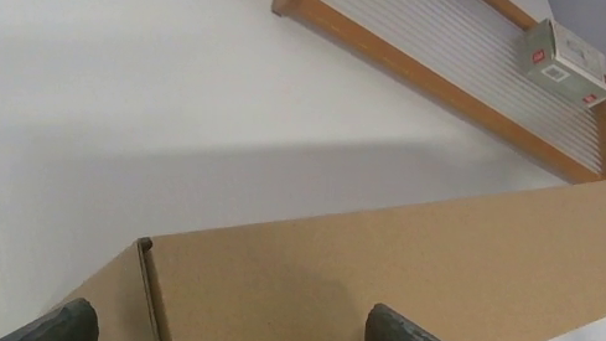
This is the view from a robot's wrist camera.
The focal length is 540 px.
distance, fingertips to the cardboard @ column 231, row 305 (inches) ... 0.8
